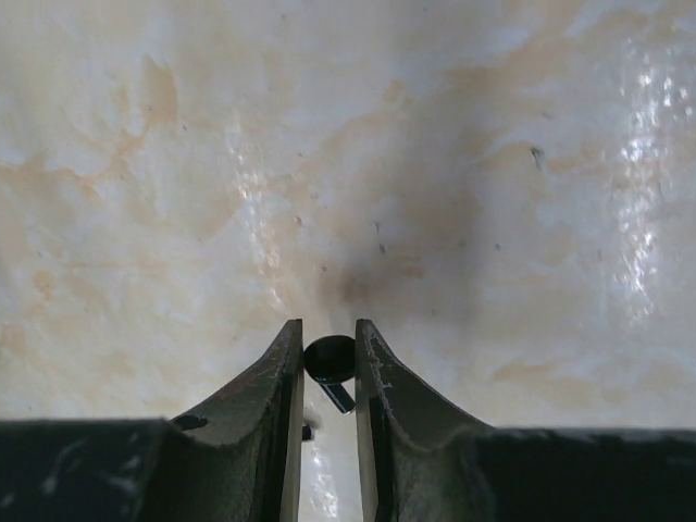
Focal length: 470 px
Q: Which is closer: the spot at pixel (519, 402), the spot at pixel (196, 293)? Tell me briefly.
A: The spot at pixel (519, 402) sits closer.
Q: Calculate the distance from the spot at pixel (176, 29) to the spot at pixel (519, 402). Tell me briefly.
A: It's about 162mm.
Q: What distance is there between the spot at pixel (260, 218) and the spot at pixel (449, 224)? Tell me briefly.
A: roughly 63mm
